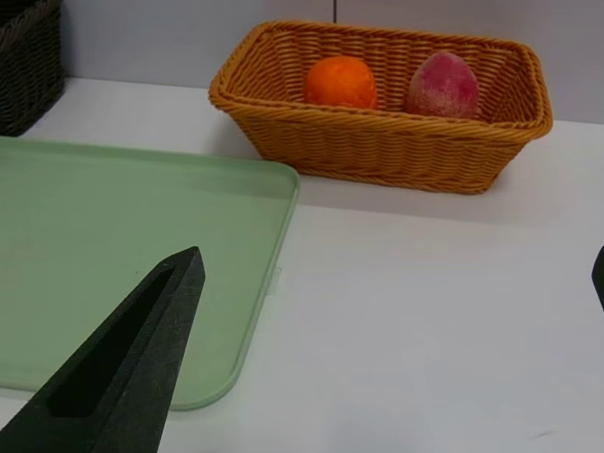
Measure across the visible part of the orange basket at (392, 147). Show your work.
Real size ~ 28.8 cm
Edges: (210, 91), (552, 123)
Size in pixels = sqrt((552 - 210)**2 + (123 - 91)**2) = 343 px
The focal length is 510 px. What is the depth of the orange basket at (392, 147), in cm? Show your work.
Distance from the camera = focal length * real size / size in pixels = 510 * 28.8 / 343 = 42.8 cm
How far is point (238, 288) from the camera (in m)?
0.392
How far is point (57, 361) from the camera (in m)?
0.338
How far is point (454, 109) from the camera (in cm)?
49.2
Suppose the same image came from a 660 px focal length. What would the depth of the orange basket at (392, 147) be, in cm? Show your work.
Distance from the camera = focal length * real size / size in pixels = 660 * 28.8 / 343 = 55.4 cm
